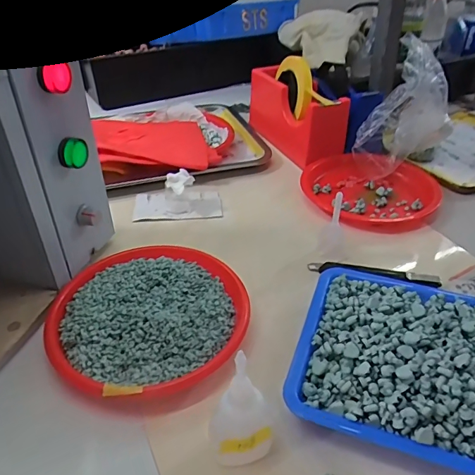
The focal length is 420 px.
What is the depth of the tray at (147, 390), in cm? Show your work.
Opposite edges: (44, 323), (248, 321)
Real span parallel to the image plane ≈ 19.4 cm
Apparent span = √((248 - 44)² + (323 - 321)²) = 204 px
Distance = focal length · real span / apparent span = 420 · 19.4 / 204 = 39.9 cm
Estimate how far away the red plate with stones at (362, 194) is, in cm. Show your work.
Opposite edges: (299, 184), (441, 203)
Real span parallel to the image plane ≈ 19.7 cm
Apparent span = √((441 - 299)² + (203 - 184)²) = 143 px
Distance = focal length · real span / apparent span = 420 · 19.7 / 143 = 57.9 cm
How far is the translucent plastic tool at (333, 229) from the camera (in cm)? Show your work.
Opposite edges: (338, 191), (334, 258)
Real span parallel to the image plane ≈ 7.4 cm
Apparent span = √((338 - 334)² + (258 - 191)²) = 67 px
Distance = focal length · real span / apparent span = 420 · 7.4 / 67 = 46.4 cm
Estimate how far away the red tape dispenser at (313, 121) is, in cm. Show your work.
Opposite edges: (253, 69), (343, 151)
Real span parallel to the image plane ≈ 19.6 cm
Apparent span = √((343 - 253)² + (151 - 69)²) = 122 px
Distance = focal length · real span / apparent span = 420 · 19.6 / 122 = 67.5 cm
